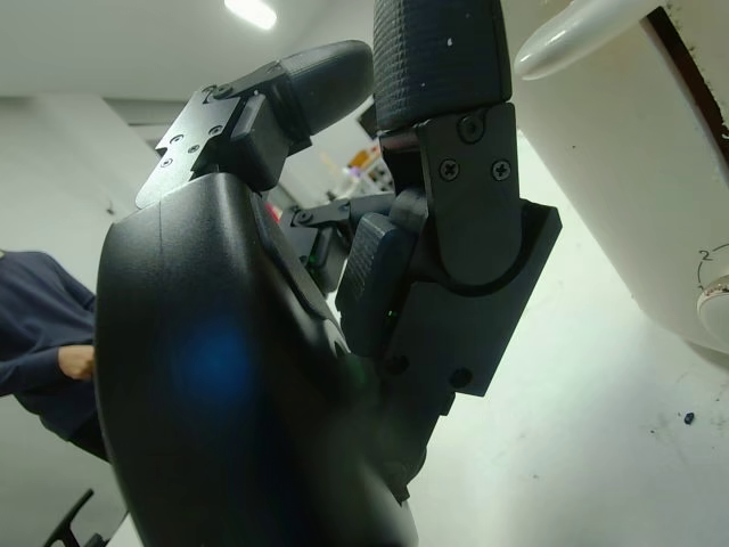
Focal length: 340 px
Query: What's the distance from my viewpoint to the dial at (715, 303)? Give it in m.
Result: approximately 0.088 metres
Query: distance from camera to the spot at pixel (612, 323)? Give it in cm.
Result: approximately 17.3 centimetres
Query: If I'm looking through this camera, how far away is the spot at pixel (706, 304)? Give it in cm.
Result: approximately 9.0 centimetres
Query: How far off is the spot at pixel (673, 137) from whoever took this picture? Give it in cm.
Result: approximately 8.2 centimetres
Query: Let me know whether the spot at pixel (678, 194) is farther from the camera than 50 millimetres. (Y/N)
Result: Y
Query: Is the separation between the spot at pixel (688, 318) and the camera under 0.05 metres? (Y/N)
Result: N
